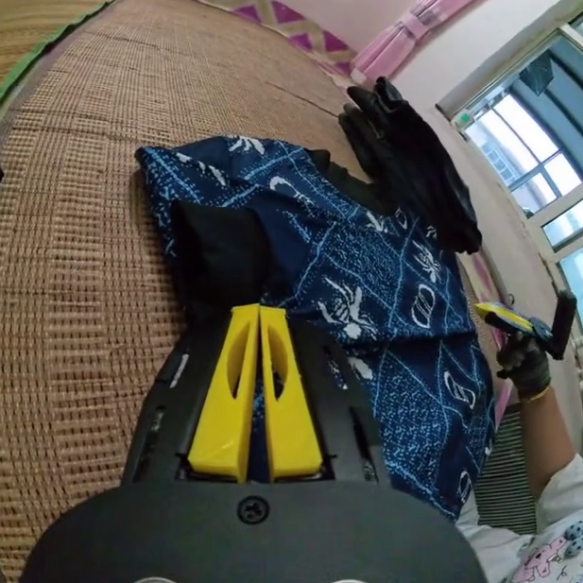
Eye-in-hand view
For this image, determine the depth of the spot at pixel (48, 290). Around 0.129m.
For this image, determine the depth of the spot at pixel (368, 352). Around 0.265m.
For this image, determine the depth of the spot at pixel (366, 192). Around 0.435m.
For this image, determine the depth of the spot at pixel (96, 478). Around 0.103m.
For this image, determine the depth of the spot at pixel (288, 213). Around 0.273m.
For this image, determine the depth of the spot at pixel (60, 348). Around 0.123m.
